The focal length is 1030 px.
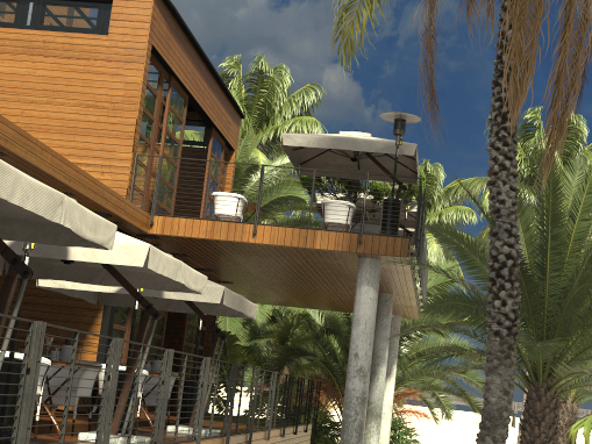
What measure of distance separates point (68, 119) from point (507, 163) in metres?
7.73

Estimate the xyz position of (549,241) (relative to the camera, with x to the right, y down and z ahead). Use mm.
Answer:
(3494, 264, 14054)

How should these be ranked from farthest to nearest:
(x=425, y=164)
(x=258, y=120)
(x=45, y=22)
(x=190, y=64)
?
(x=425, y=164)
(x=258, y=120)
(x=190, y=64)
(x=45, y=22)

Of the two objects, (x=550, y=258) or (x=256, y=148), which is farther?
(x=256, y=148)

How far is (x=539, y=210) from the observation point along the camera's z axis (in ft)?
48.0

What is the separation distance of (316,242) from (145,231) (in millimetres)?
2778

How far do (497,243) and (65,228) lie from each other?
20.7 ft

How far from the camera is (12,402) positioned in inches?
339

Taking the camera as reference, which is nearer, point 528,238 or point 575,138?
point 528,238

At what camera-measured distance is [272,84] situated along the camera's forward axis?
138 ft

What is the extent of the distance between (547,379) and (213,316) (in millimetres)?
11262

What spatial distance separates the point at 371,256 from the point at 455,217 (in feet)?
126

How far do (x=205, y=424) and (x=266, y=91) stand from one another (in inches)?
1105

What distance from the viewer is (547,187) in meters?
14.5

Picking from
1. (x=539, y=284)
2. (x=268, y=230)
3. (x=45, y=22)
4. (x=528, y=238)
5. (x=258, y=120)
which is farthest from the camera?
(x=258, y=120)

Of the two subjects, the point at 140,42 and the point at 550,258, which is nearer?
the point at 550,258

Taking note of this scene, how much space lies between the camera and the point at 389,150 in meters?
17.9

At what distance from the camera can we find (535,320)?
45.9ft

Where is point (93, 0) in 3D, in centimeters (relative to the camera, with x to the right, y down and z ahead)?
(-339, -372, 1767)

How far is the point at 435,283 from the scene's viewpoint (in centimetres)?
2989

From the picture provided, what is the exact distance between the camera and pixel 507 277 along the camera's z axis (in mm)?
12880

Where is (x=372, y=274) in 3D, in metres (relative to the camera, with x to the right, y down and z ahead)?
(1.26, 0.87, 16.79)

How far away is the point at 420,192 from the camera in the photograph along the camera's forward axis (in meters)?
17.3
